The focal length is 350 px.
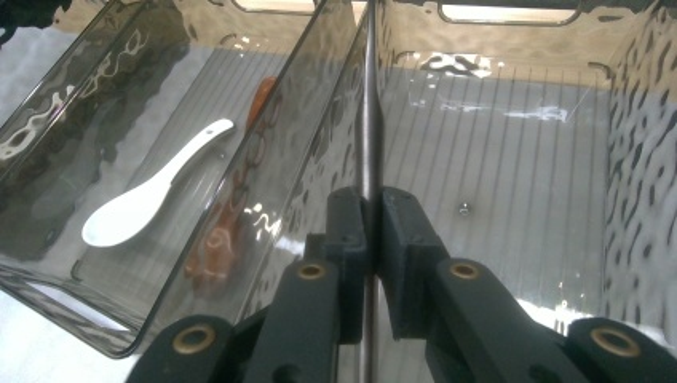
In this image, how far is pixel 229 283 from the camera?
195 mm

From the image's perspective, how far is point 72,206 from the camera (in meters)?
0.281

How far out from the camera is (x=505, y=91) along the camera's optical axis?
244 millimetres

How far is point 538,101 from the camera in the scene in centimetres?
23.6

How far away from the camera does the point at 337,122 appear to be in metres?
0.193

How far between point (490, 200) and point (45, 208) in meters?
0.325

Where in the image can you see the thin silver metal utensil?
(368,120)

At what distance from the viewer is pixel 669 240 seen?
0.134m

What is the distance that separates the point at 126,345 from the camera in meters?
0.152

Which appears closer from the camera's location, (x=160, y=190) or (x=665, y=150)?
(x=665, y=150)

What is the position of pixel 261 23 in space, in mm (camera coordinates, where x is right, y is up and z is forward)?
(-69, 150, 308)

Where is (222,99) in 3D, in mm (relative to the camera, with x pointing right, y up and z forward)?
(-101, 81, 305)

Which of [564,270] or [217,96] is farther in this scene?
[217,96]

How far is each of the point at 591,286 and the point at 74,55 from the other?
0.377 m

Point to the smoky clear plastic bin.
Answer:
(511, 160)

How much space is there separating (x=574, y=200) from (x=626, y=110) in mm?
58

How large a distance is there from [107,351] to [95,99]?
0.222 m

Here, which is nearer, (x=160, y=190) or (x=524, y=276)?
(x=524, y=276)

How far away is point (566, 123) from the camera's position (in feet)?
0.739
